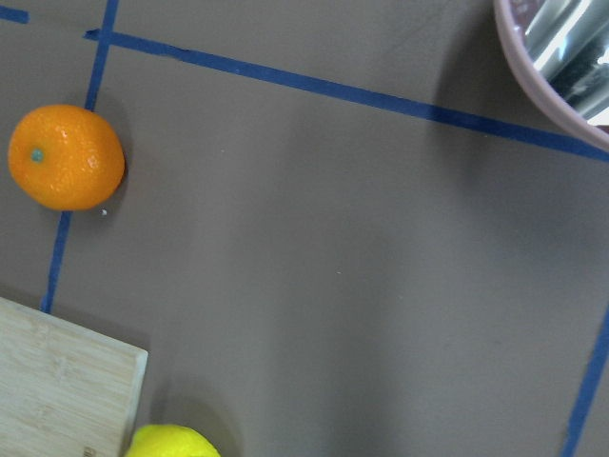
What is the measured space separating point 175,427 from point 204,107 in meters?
0.243

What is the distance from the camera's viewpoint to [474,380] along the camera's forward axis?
0.308 metres

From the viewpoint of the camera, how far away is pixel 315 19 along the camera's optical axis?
12.29 inches

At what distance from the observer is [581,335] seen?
0.963 feet

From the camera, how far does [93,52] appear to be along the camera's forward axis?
34.6cm

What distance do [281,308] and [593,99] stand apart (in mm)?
235

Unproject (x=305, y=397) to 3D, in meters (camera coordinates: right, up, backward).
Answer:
(0.000, -0.128, -0.332)

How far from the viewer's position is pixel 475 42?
29.4cm

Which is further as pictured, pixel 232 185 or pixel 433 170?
pixel 232 185

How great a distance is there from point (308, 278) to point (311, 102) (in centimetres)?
12.8

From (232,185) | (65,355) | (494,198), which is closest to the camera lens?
(494,198)

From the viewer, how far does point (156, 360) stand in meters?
0.352

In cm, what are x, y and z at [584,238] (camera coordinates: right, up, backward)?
(18.4, -0.8, -28.9)

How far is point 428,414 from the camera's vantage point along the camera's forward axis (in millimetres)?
316

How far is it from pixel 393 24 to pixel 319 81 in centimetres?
6.3

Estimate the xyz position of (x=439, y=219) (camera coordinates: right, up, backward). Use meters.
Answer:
(0.093, 0.005, -0.306)

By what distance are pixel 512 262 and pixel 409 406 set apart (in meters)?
0.125

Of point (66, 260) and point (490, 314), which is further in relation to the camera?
point (66, 260)

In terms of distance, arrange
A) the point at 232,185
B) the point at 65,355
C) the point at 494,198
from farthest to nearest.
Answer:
the point at 65,355 > the point at 232,185 > the point at 494,198

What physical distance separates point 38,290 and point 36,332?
0.112ft

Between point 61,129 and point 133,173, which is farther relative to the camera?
point 133,173

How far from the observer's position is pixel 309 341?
0.328 m

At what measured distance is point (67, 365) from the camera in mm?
357
